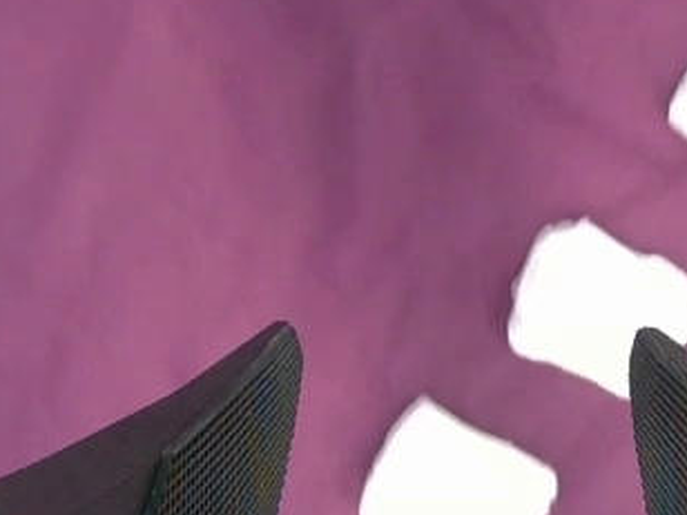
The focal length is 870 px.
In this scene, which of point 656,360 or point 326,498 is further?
point 326,498

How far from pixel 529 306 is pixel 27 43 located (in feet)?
0.639

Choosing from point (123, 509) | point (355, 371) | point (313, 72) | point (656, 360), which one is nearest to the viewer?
point (123, 509)

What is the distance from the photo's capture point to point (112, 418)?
337 millimetres

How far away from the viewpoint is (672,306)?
328 millimetres

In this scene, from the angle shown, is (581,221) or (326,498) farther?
(326,498)

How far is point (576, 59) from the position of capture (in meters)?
0.307

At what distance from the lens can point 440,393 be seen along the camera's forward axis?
342 mm

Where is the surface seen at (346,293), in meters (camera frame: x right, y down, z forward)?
(0.002, 0.013, 0.329)

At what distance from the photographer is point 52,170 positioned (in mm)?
310

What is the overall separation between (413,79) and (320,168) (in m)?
0.046

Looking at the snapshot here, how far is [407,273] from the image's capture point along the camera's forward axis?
12.90 inches

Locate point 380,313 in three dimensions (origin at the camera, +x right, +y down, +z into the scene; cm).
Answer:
(1.5, 2.1, 33.2)

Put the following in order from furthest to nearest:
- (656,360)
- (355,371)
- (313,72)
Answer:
(355,371), (313,72), (656,360)

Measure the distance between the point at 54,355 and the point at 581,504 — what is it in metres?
0.216

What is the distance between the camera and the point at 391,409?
0.343 m

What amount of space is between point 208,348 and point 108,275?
44 mm

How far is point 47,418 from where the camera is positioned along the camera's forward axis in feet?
1.100

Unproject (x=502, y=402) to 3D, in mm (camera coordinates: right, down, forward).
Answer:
(64, 58, 345)

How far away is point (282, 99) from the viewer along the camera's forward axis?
12.08 inches

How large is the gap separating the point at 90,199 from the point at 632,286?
20.0 cm

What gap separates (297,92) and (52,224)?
0.096 meters

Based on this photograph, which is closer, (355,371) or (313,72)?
(313,72)
